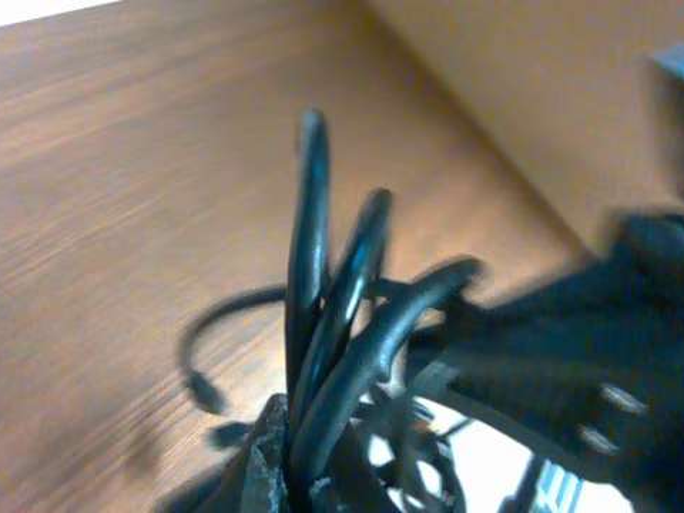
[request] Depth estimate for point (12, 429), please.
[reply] ~32.1 centimetres.
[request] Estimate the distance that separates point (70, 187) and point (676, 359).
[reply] ~45.8 centimetres.
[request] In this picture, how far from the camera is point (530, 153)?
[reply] ~80.0 centimetres.
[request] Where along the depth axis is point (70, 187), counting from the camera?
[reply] ~41.6 centimetres.
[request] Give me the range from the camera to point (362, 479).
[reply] ~6.2 centimetres.
